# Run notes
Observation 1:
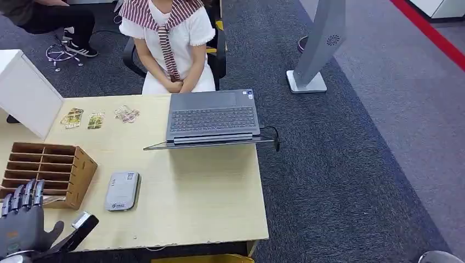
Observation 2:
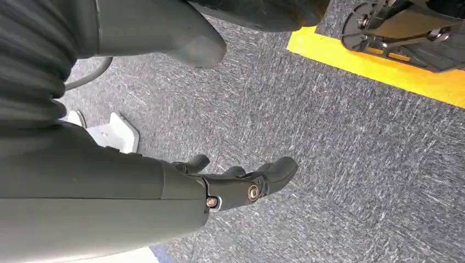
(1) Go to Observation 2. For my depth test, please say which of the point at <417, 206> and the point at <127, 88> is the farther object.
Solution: My answer is the point at <127, 88>.
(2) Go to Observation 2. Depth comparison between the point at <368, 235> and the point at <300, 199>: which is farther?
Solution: The point at <300, 199> sits farther back.
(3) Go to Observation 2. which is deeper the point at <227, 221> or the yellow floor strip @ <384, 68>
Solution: The point at <227, 221>, it's more distant.
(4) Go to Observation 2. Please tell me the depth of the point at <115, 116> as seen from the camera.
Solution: About 141.1 cm from the camera.
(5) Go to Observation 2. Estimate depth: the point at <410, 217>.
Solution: Looks like 52.0 cm.
